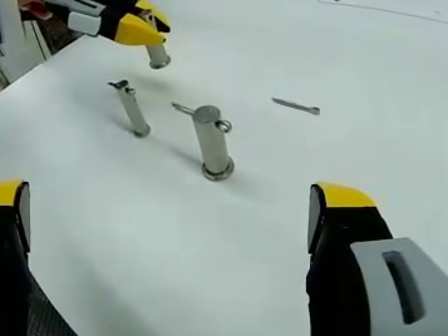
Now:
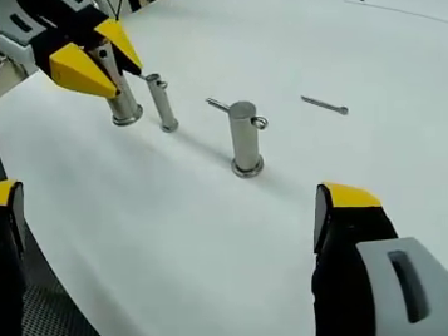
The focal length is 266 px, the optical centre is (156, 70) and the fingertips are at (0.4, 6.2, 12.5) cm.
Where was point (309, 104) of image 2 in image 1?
[279, 106]
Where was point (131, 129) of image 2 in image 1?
[104, 135]
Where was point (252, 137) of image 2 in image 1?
[219, 140]
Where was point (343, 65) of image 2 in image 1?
[315, 66]
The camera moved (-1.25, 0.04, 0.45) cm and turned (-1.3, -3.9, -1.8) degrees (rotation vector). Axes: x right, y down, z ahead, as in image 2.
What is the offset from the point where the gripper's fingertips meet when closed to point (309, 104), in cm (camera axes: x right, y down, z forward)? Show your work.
Same point in image 1: (279, 106)
Lens distortion: too large to triangulate
Depth ≈ 23.4 cm
Right of the camera ≈ 15.3 cm
Down from the camera ≈ 3.4 cm
From the fingertips = (right, down, depth) − fingertips = (15.3, 3.4, 23.4) − (0.4, 6.2, 12.5) = (14.9, -2.8, 10.9) cm
Is that point where the fingertips would close? no
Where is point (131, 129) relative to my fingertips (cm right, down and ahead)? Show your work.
Same point in image 1: (104, 135)
Lens distortion: too large to triangulate
Depth ≈ 28.6 cm
Right of the camera ≈ -2.7 cm
Down from the camera ≈ 6.5 cm
From the fingertips = (right, down, depth) − fingertips = (-2.7, 6.5, 28.6) − (0.4, 6.2, 12.5) = (-3.1, 0.3, 16.1) cm
Is that point where the fingertips would close? no
